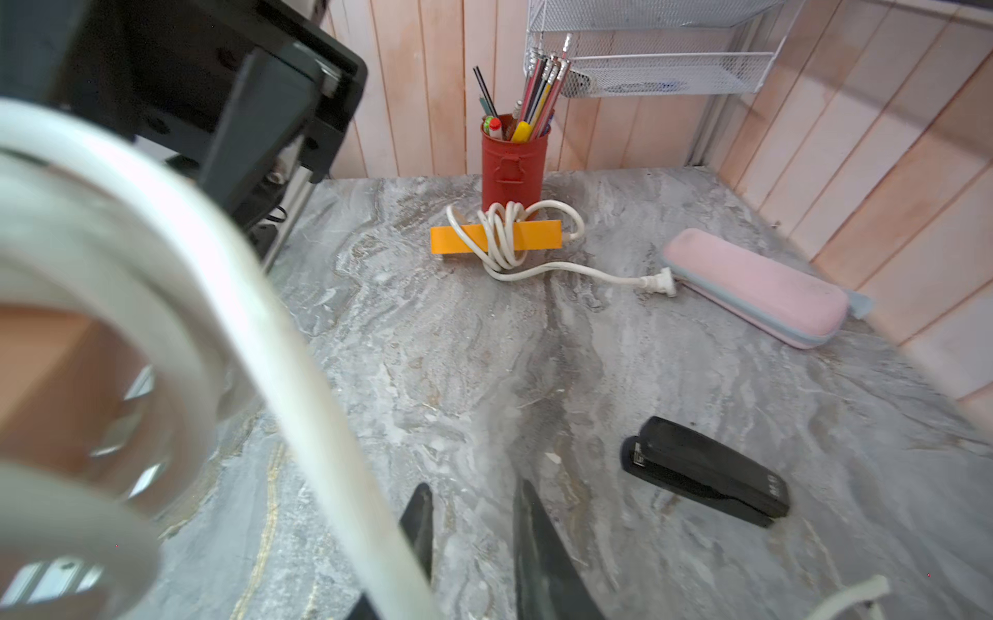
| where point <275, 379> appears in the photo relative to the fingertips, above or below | above |
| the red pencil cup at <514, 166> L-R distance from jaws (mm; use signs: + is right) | 45 |
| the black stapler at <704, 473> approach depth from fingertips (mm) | 112 |
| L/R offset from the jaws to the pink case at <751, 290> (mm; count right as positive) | 291 |
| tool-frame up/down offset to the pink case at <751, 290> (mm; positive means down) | 63 |
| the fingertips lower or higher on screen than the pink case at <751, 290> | lower |
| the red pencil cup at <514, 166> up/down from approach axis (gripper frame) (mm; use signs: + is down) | -37 |
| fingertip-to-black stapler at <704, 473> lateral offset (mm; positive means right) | 163 |
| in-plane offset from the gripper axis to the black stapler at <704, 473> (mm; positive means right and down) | 163, 125 |
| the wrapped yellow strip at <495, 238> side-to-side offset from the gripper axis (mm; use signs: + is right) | 18 |
